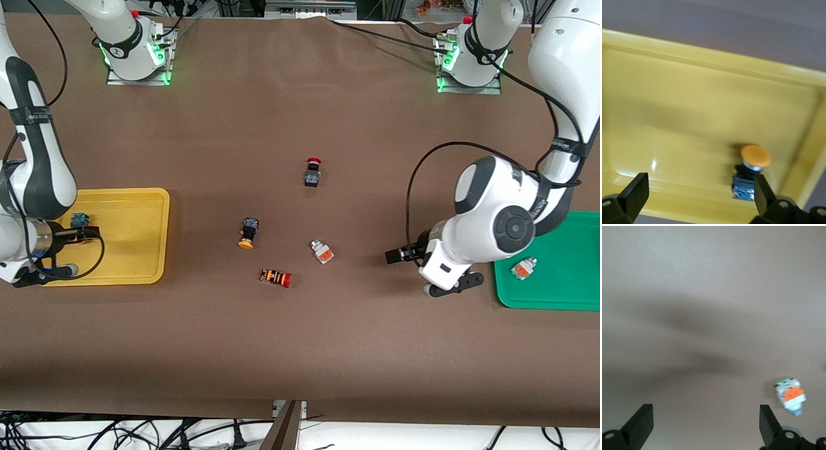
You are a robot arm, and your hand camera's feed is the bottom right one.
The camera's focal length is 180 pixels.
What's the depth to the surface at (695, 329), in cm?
That's 26.4 cm.
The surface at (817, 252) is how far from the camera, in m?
Depth: 0.257 m.
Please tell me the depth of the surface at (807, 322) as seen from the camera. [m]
Estimated at 0.289 m.
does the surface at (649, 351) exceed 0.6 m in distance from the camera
no
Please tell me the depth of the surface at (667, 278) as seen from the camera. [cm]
About 23.8 cm from the camera.
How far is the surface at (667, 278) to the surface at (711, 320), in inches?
Estimated: 3.2 in.
